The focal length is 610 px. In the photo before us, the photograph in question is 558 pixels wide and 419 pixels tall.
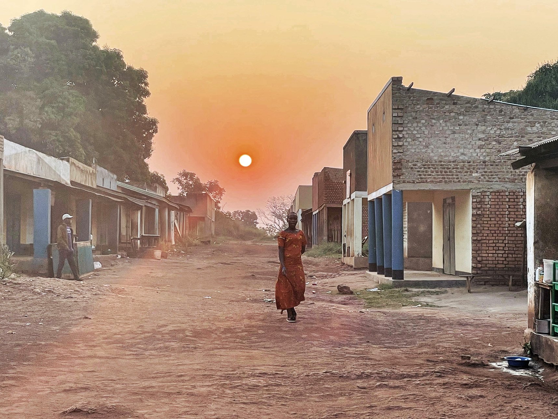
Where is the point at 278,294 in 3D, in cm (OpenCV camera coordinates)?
(0, 134, 963)

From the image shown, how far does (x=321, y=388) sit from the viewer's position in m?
5.78

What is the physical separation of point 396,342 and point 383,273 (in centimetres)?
998

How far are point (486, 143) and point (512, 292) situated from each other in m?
4.02

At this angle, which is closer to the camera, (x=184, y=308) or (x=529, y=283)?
(x=529, y=283)

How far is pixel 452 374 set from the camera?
20.8 feet

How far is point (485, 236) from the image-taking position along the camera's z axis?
1581 centimetres

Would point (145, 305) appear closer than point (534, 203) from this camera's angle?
No

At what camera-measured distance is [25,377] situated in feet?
19.4

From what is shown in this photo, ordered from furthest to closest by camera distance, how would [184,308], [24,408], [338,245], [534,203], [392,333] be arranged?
[338,245] > [184,308] > [392,333] > [534,203] > [24,408]

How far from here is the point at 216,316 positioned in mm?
10328

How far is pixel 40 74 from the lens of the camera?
34089 mm

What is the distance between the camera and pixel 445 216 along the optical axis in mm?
19007

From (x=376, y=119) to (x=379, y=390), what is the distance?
1374 cm

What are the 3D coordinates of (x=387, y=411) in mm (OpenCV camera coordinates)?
(887, 1657, 5022)

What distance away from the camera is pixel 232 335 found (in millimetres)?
8570

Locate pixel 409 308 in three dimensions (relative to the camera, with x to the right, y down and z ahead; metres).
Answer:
(2.68, 2.03, 12.56)

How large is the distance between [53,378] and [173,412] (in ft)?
5.52

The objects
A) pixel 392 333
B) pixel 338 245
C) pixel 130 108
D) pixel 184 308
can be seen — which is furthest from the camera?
pixel 130 108

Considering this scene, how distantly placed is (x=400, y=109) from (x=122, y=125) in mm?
29687

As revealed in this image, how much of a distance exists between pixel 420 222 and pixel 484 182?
6019mm

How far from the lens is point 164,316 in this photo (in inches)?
404

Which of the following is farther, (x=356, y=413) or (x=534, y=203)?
(x=534, y=203)
